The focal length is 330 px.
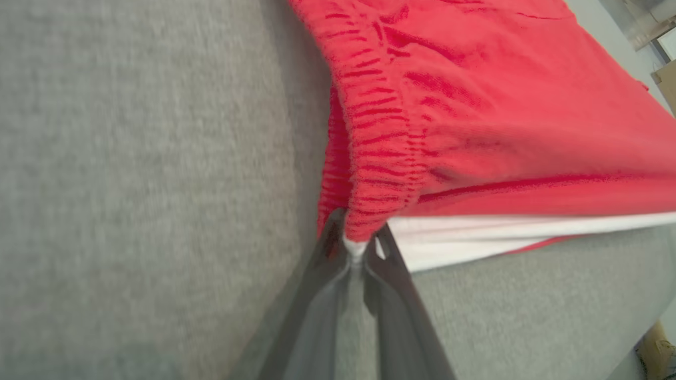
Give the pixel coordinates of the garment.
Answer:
[486,91]

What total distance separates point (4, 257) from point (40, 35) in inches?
2.07

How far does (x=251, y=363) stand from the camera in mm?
79

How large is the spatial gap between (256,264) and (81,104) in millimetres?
56

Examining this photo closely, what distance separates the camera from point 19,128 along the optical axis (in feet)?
0.227

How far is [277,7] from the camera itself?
4.53 inches

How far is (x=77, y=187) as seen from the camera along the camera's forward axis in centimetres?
7.1

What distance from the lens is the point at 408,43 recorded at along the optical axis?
147 mm

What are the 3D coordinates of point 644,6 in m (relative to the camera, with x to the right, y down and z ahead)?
(3.253, -1.963, 3.250)

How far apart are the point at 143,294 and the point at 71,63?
5.8cm

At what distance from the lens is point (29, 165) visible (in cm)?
6.8

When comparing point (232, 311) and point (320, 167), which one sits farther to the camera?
point (320, 167)

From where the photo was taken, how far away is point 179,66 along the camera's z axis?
0.299 ft

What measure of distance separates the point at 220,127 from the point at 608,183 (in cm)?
20.8

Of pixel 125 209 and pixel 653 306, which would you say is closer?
pixel 125 209

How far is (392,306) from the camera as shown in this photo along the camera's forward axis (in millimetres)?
69

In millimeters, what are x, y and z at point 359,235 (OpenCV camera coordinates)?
(6, 12, 87)
